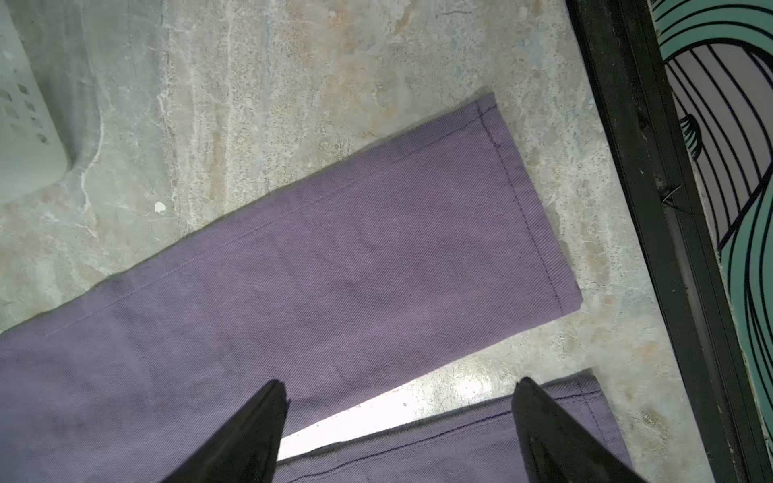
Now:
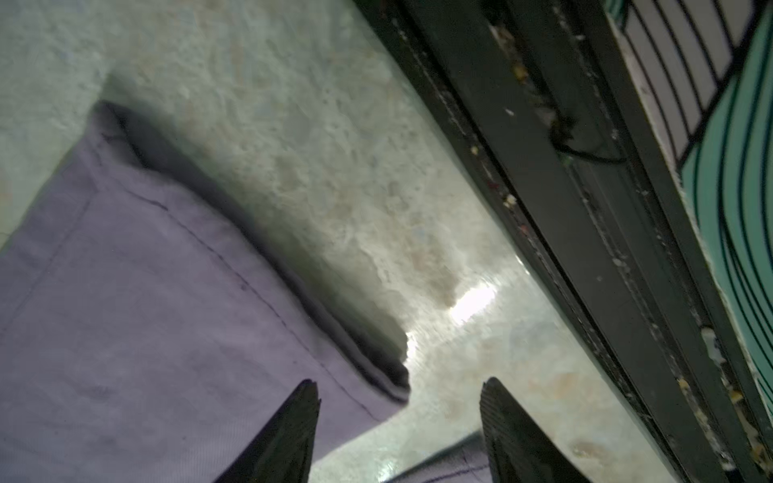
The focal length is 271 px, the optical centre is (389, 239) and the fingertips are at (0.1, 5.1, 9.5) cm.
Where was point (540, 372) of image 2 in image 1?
[634, 334]
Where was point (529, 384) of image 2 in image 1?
[625, 342]
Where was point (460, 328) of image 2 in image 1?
[594, 282]
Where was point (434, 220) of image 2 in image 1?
[600, 207]
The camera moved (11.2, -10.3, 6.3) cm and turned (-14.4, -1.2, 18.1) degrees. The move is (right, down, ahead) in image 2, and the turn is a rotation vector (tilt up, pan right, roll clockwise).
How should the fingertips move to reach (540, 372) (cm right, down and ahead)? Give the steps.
In image 1: (634, 334)
Lens distortion: small
Corrected for the turn = (634, 334) rotated by (14.4, 1.2, -18.1) degrees = (646, 185)
Disparity in y = 185 − 372 = -187 px
Pixels from centre = 185 − 239 = -54 px
Depth = (focal length × move down − pixels from centre × move ahead) ÷ disparity = (271 × (-10.3) − (-54) × 6.3) ÷ (-187) = (-2791.3 − (-340.2)) ÷ (-187) = -2451.1 ÷ (-187) = 13.1 cm
Right of the camera ≈ 7.3 cm
Down from the camera ≈ 6.0 cm
Offset = (right, down, depth) − fingertips = (7.3, 6.0, 13.1) − (0.1, 5.1, 9.5) = (7.2, 0.9, 3.6) cm
Between the fingers? no
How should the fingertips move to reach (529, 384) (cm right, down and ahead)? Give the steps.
In image 1: (625, 342)
Lens distortion: small
Corrected for the turn = (625, 342) rotated by (14.4, 1.2, -18.1) degrees = (638, 195)
Disparity in y = 195 − 384 = -189 px
Pixels from centre = 195 − 239 = -44 px
Depth = (focal length × move down − pixels from centre × move ahead) ÷ disparity = (271 × (-10.3) − (-44) × 6.3) ÷ (-189) = (-2791.3 − (-277.2)) ÷ (-189) = -2514.1 ÷ (-189) = 13.3 cm
Right of the camera ≈ 6.9 cm
Down from the camera ≈ 6.7 cm
Offset = (right, down, depth) − fingertips = (6.9, 6.7, 13.3) − (0.1, 5.1, 9.5) = (6.8, 1.6, 3.8) cm
Between the fingers? no
